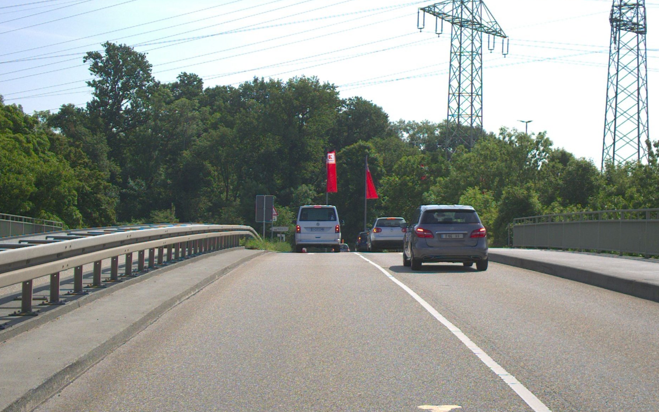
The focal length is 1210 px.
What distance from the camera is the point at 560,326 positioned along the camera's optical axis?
47.2ft

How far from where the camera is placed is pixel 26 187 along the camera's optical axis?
58182 millimetres

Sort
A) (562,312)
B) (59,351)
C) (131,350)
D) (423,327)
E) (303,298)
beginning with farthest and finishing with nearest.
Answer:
(303,298), (562,312), (423,327), (131,350), (59,351)

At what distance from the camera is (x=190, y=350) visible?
1159 cm

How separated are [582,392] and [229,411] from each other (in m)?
2.78

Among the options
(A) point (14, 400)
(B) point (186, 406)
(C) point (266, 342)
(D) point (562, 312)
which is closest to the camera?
(A) point (14, 400)

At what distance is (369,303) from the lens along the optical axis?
1756 centimetres

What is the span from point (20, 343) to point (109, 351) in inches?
31.0

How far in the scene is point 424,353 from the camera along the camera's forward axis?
38.3 ft

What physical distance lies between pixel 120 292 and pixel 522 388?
8088mm

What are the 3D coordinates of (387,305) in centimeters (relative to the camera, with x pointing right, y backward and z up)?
(81, -1704, -139)

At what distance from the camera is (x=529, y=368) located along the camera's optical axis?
10638mm

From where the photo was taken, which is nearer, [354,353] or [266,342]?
[354,353]

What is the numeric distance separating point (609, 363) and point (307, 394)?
3.40m

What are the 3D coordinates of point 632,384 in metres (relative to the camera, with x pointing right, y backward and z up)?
(2.44, -9.79, -1.43)

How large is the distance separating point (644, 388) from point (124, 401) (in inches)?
160

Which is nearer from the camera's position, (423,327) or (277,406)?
(277,406)

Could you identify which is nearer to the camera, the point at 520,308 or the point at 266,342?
the point at 266,342

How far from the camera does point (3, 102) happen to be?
77.0m

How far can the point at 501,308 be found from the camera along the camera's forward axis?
1691 centimetres

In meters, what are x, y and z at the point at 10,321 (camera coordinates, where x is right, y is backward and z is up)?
(-3.08, -11.70, -1.11)

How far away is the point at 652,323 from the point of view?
14.8 metres

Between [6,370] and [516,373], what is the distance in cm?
420
